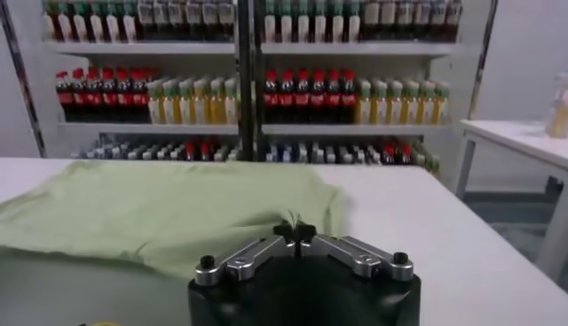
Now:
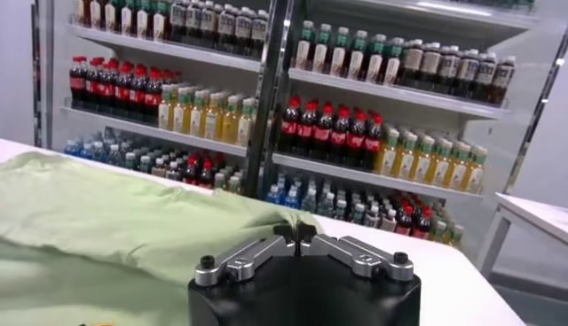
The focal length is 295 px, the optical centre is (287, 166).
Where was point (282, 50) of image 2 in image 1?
[251, 28]
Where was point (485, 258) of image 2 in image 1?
[459, 179]
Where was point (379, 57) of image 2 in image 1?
[340, 17]
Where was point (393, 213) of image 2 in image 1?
[378, 156]
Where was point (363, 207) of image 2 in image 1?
[351, 157]
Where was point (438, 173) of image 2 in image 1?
[411, 113]
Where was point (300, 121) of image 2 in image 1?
[280, 92]
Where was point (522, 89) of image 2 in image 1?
[470, 23]
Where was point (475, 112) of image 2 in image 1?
[434, 52]
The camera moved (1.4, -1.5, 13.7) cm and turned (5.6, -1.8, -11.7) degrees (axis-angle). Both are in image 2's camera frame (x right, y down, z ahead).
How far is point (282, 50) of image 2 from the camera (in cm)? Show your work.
Same point in image 1: (251, 28)
Lens distortion: small
Corrected for the turn = (251, 28) rotated by (-5.6, 1.8, 11.7) degrees = (286, 58)
Shift in y = 58 - 50 = 8 px, too small to triangulate
Estimated depth ~ 108.5 cm
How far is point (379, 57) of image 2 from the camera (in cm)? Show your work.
Same point in image 1: (340, 17)
Lens distortion: small
Corrected for the turn = (340, 17) rotated by (-5.6, 1.8, 11.7) degrees = (373, 64)
Shift in y = 64 - 57 = 7 px, too small to triangulate
Estimated depth ~ 116.5 cm
